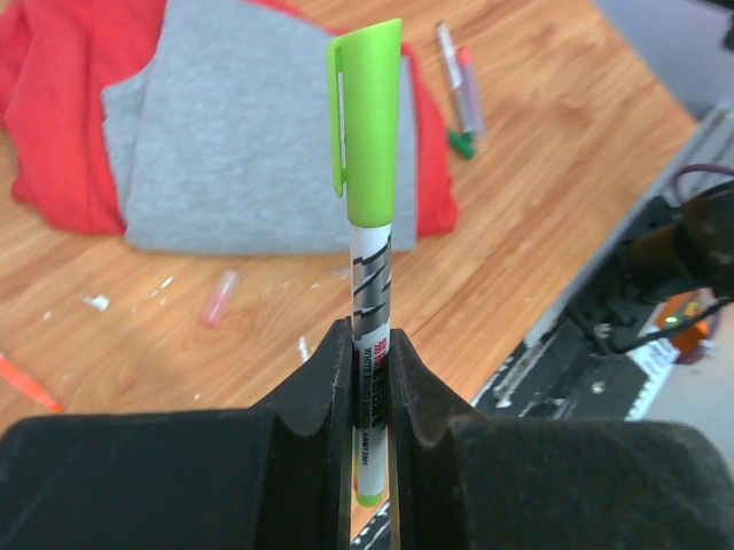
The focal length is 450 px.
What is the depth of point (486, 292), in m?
0.379
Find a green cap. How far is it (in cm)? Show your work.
Location: (365, 54)
Edges: (357, 224), (365, 27)
Apparent size = √((365 - 357)² + (224 - 27)²) = 197 px
Real size ≈ 3.9 cm
Distance from the camera = focal length × real size / apparent size = 450 × 3.9 / 197 = 8.9 cm
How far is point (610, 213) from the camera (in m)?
0.453
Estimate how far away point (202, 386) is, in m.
0.289
